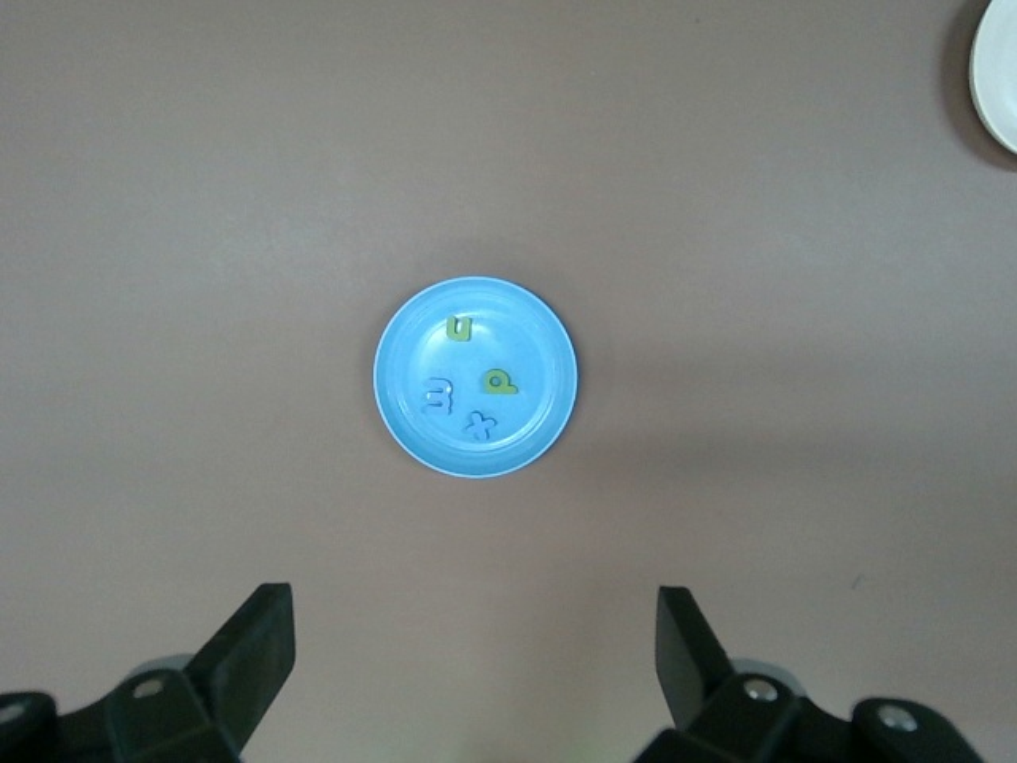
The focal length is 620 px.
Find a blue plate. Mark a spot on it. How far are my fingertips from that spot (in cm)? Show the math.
Where the fingertips would meet: at (474, 621), depth: about 16.4 cm
Blue plate: at (534, 429), depth: about 62.7 cm
Ahead = object depth - fingertip depth = 62.7 - 16.4 = 46.3 cm
Right of the fingertips: about 3.2 cm
Down from the fingertips: about -2.0 cm
Straight-line distance = sqrt(ahead^2 + right^2 + down^2) = sqrt(46.3^2 + 3.2^2 + (-2.0)^2) = 46.5 cm
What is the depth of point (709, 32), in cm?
58.9
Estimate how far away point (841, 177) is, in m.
0.609
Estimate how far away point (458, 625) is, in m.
0.669
